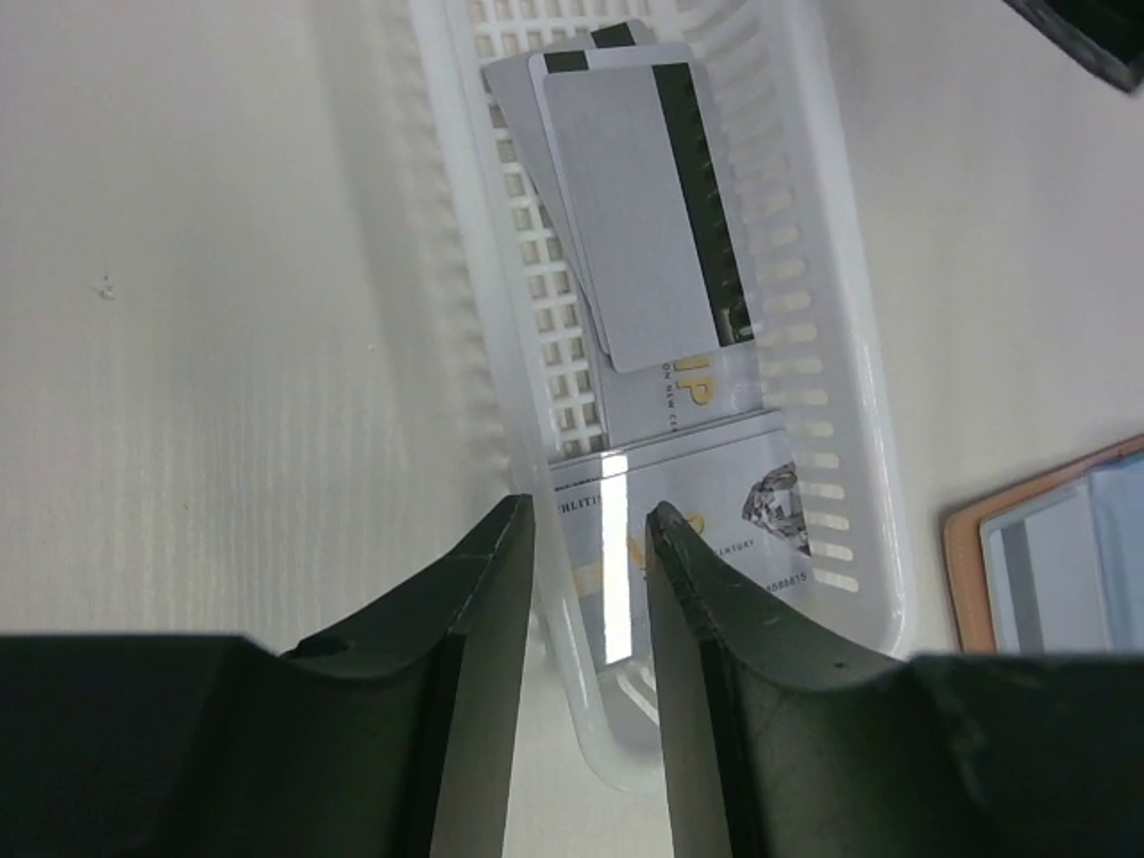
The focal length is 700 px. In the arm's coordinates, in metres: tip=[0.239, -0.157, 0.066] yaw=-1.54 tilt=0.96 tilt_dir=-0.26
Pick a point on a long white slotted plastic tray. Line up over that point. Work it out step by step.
Long white slotted plastic tray: at (760, 49)
Where the gripper would land: (519, 503)
Error right in the image ≈ 0.070 m
Error up in the image ≈ 0.136 m
Image right, in the arm's axes = (cos(yaw), sin(yaw)) = (cos(-1.54), sin(-1.54)) = (0.031, -1.000)
Image up, in the arm's axes = (-sin(yaw), cos(yaw)) = (1.000, 0.031)
Move = error right × image right + error up × image up = 0.070 × (0.031, -1.000) + 0.136 × (1.000, 0.031) = (0.138, -0.066) m
Goal = tip + move = (0.239, -0.157) + (0.138, -0.066) = (0.377, -0.223) m
Distance to move = √(0.138² + (-0.066)²) = 0.153 m
Lined up before the move (within 0.02 m)? 0.153 ≥ 0.02, so no
